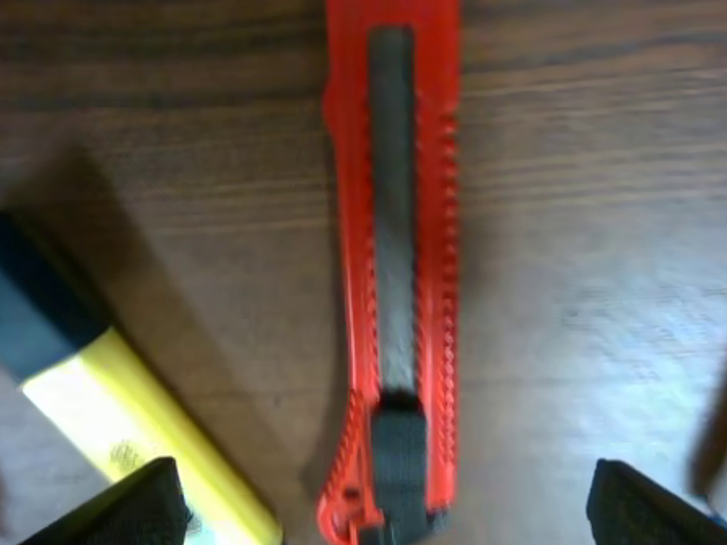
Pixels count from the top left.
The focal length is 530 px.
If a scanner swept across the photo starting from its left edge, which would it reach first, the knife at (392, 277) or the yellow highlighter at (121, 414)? the yellow highlighter
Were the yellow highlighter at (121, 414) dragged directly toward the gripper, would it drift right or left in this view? right
